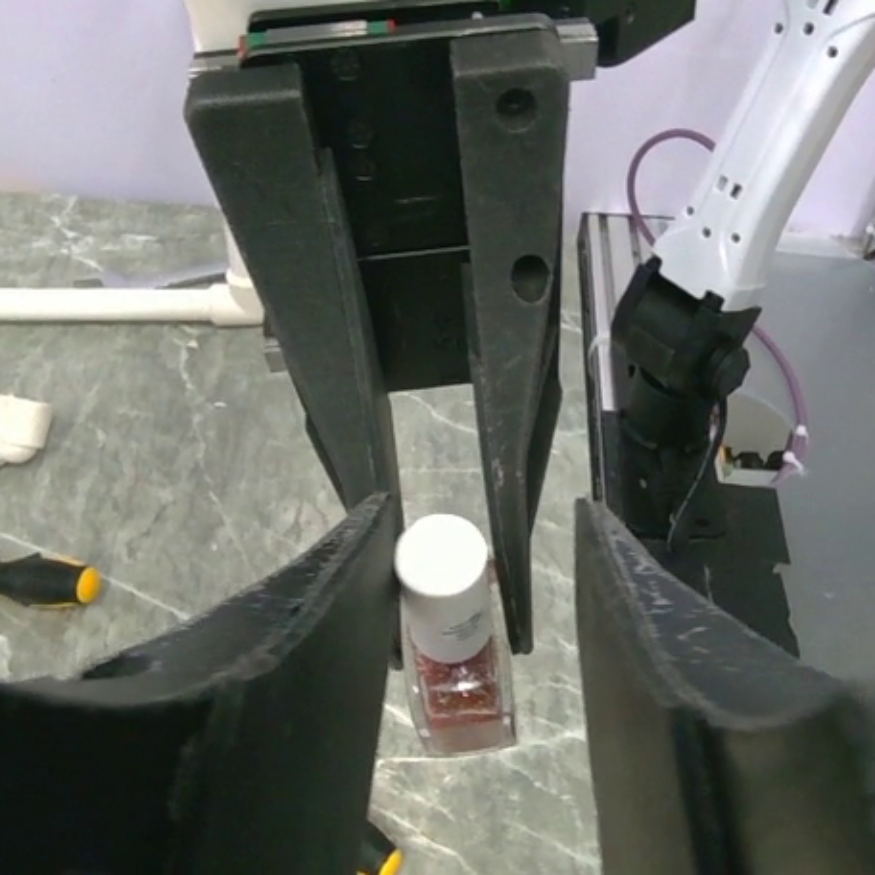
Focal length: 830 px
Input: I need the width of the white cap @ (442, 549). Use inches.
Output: Close to 0.6 inches.
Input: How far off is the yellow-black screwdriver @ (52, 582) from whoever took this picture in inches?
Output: The yellow-black screwdriver @ (52, 582) sits about 19.0 inches away.
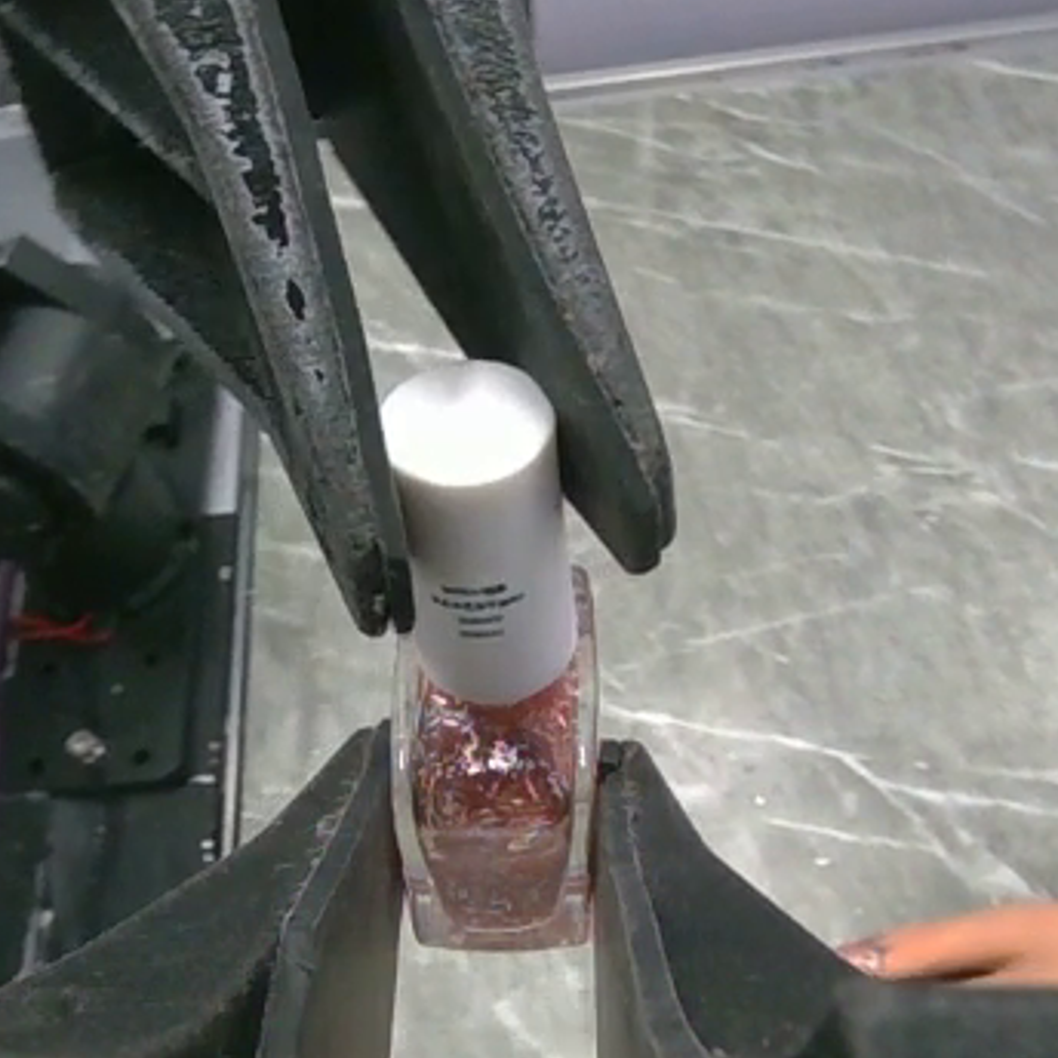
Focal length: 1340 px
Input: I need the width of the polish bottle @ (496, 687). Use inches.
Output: Close to 0.8 inches.
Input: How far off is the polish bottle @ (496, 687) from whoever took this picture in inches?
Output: The polish bottle @ (496, 687) sits about 5.0 inches away.
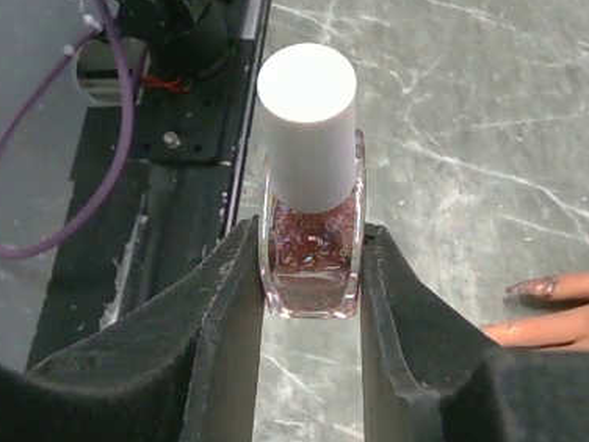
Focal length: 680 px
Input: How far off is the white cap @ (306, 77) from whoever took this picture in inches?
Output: The white cap @ (306, 77) sits about 4.2 inches away.
